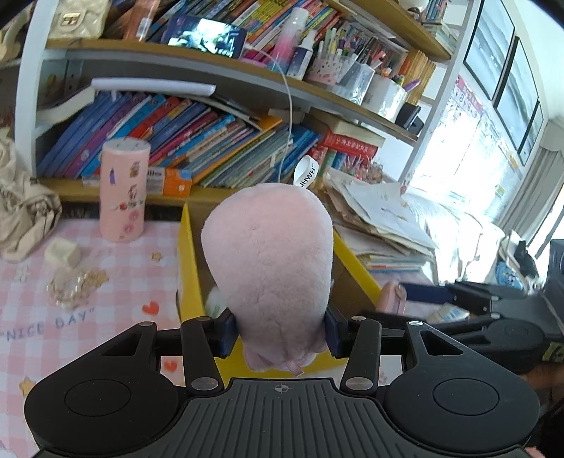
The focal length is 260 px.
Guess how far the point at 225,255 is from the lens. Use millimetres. 119 mm.
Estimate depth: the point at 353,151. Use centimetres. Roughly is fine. 71 cm.
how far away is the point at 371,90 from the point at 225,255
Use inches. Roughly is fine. 23 in.
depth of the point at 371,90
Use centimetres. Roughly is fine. 51 cm.
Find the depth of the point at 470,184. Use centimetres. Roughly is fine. 159 cm.
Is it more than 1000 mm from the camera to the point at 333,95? No.
